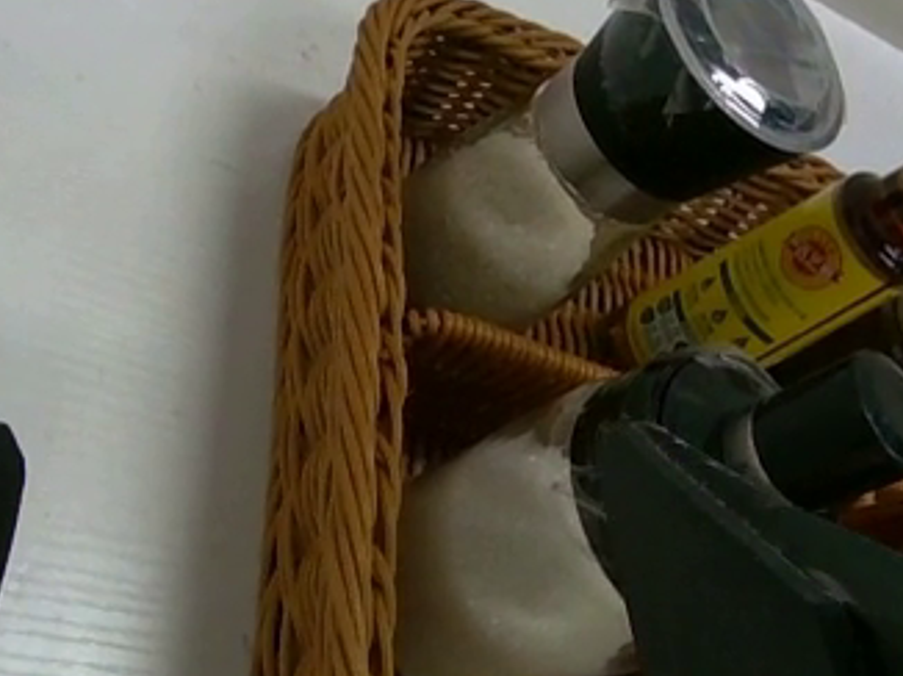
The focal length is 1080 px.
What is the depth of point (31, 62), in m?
0.324
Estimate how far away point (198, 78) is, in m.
0.354
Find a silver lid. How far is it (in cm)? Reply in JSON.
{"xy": [743, 29], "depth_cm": 25.7}
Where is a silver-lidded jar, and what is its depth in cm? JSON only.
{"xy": [707, 78], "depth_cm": 24.5}
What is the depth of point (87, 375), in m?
0.288
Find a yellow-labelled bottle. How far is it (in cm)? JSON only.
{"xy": [812, 270], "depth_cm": 31.3}
